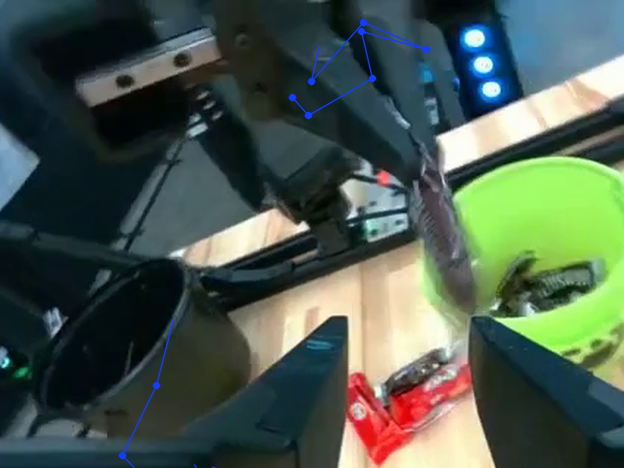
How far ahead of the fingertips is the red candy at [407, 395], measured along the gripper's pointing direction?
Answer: 23.9 centimeters
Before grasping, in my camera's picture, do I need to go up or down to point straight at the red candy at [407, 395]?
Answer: down
